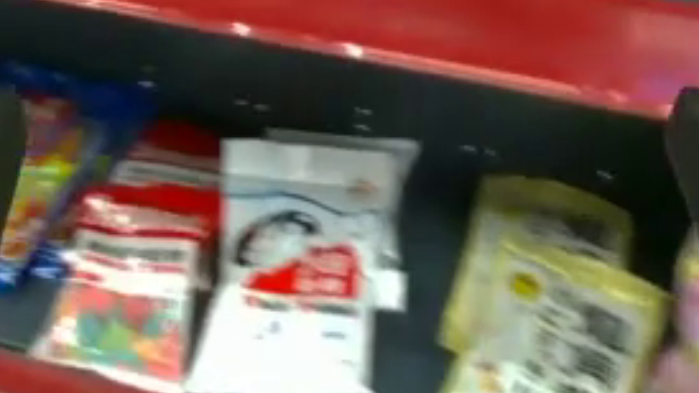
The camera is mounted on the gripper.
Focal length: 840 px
Depth to pixel [450, 65], please. (Unit: millimeters) No need to be exact. Tell me briefly.
The depth of pixel [450, 65] is 297 mm.
which is deeper pixel [577, 185] or the white packet seen at [294, 261]
Use a full sentence.
Between pixel [577, 185] and the white packet seen at [294, 261], the object deeper in the scene is pixel [577, 185].
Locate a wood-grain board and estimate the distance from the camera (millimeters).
I can't answer that: there isn't a wood-grain board in the photo.
For this image, determine the depth of pixel [88, 24]. (Unit: millimeters) No need to be exact. Tell me briefly.
In camera coordinates, pixel [88, 24] has a depth of 773 mm.
